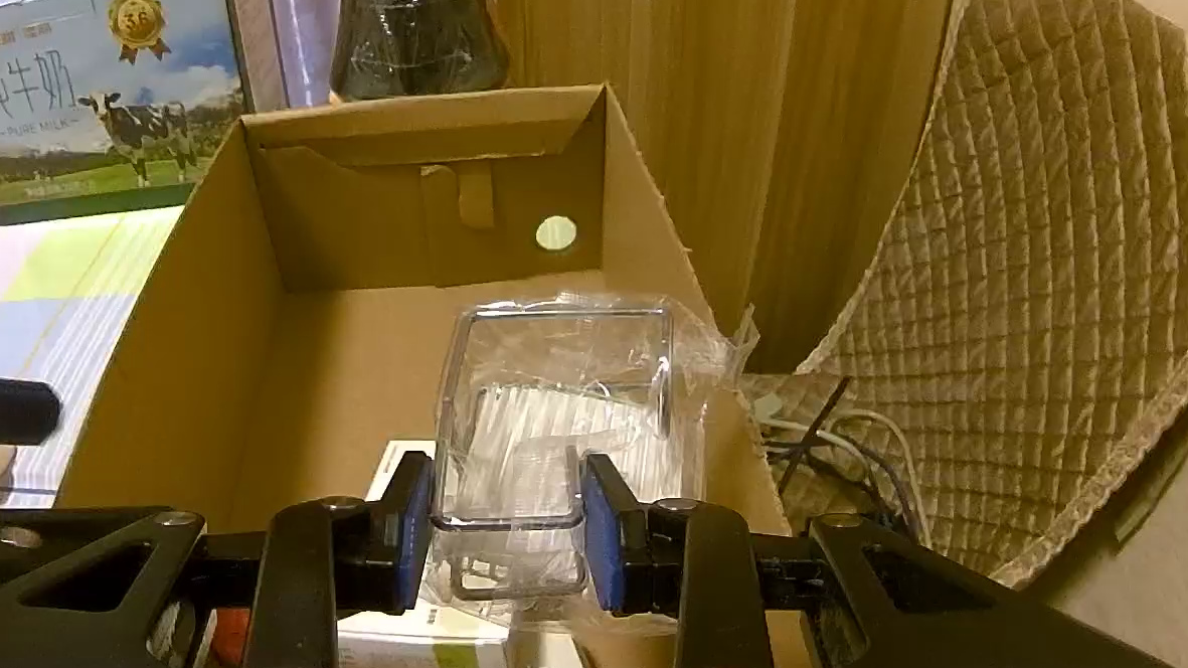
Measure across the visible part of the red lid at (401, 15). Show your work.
Real span ≈ 10.7 cm
Edge pixels: (338, 20), (494, 8)
Apparent span = √((494 - 338)² + (20 - 8)²) = 156 px
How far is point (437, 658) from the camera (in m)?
0.250
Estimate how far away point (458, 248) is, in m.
0.467
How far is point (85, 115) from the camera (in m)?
0.524
